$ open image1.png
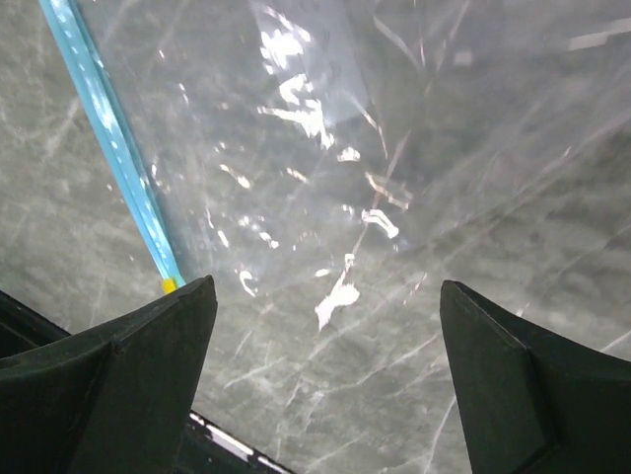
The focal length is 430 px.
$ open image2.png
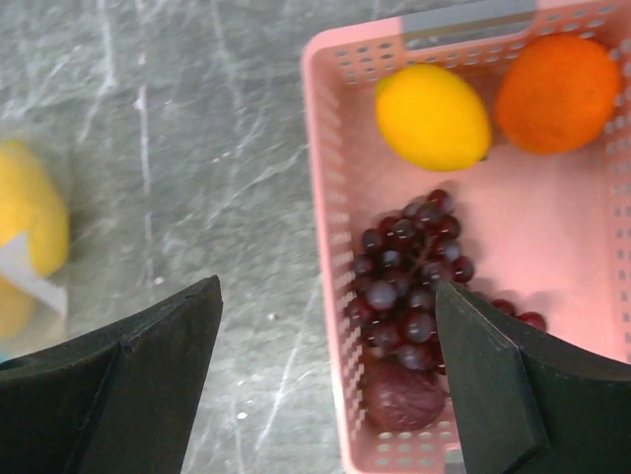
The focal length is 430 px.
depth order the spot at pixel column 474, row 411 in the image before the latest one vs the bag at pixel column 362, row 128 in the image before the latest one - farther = bag at pixel column 362, row 128 in the image before the latest one
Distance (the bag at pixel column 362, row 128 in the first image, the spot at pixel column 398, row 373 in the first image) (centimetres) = 12.9
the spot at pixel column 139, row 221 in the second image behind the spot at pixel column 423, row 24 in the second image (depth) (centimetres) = 14.8
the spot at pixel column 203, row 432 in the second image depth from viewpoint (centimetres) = 39.6
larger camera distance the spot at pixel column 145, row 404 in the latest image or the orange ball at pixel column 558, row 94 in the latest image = orange ball at pixel column 558, row 94 in the latest image
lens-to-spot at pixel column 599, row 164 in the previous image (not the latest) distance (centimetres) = 16.9
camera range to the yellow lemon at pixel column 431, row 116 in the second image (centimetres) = 27.6
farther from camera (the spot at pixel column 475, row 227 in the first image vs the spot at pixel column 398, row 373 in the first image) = spot at pixel column 398, row 373 in the first image
